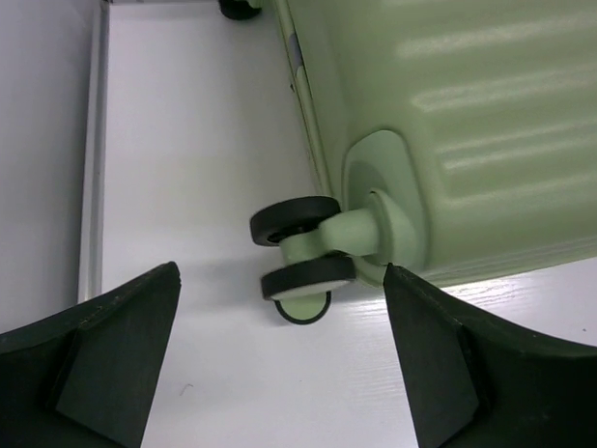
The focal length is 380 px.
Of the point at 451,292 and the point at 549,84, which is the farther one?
the point at 451,292

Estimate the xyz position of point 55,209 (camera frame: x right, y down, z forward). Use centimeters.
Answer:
(-29.1, -1.8, 44.9)

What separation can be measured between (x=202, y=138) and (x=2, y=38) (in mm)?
216

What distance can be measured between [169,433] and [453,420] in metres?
0.36

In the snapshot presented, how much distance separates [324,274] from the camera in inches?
8.08

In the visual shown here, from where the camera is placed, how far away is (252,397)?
0.38m

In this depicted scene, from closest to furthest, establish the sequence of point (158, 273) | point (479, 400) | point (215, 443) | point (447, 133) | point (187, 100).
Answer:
point (479, 400)
point (158, 273)
point (447, 133)
point (215, 443)
point (187, 100)

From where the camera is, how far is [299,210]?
0.21 metres

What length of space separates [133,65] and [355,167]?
1.233ft

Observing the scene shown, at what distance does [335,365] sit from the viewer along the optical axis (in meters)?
0.39

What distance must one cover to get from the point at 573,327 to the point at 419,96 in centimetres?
37.0

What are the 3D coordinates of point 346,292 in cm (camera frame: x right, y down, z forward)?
(5.1, 7.3, 40.6)

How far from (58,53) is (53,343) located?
1.715ft

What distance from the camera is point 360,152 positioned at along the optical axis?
8.26 inches

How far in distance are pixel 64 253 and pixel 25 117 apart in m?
0.16

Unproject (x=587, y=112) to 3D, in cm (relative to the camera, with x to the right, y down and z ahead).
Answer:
(14.9, -5.7, 19.3)

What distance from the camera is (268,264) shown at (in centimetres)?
41.0

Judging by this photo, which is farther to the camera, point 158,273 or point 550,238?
point 550,238

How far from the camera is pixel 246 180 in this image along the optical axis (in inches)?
17.03

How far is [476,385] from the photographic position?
74mm

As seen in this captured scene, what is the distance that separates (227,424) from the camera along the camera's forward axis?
14.66 inches

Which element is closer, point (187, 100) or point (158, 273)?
point (158, 273)

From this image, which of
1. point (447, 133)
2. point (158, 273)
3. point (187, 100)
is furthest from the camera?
point (187, 100)
